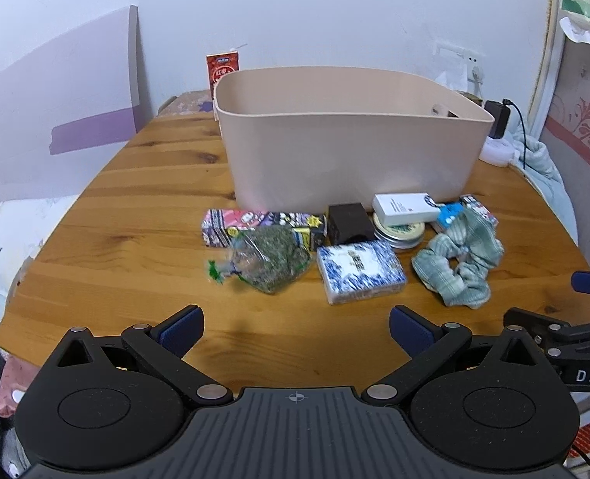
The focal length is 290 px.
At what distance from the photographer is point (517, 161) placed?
0.540 meters

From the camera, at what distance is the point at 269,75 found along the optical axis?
34.5cm

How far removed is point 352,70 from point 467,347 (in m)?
0.397

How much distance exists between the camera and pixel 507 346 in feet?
0.226

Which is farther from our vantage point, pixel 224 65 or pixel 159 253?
pixel 224 65

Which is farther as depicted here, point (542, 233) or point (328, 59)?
point (328, 59)

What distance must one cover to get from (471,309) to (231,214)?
235mm

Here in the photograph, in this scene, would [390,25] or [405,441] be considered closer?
[405,441]

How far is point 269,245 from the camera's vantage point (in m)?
0.227

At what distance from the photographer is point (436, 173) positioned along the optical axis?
0.267 m

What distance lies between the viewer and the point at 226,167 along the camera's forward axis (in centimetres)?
37.3

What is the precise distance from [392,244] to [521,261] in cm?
16.9

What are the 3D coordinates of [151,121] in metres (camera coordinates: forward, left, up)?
(0.529, 0.308, 0.253)

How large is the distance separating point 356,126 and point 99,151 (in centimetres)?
78.8

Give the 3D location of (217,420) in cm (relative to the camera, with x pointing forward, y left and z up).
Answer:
(5.1, 1.6, -3.8)

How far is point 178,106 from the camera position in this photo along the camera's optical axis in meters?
0.587

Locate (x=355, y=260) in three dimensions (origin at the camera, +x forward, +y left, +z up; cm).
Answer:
(22.7, -4.8, -1.7)

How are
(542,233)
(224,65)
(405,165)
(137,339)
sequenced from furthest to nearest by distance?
(224,65), (542,233), (405,165), (137,339)

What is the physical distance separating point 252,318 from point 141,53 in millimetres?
787

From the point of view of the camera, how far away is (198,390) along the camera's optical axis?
6.1 centimetres

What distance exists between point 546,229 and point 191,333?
442 mm

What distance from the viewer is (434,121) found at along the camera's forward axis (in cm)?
21.5

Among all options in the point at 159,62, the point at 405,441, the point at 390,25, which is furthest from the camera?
the point at 159,62
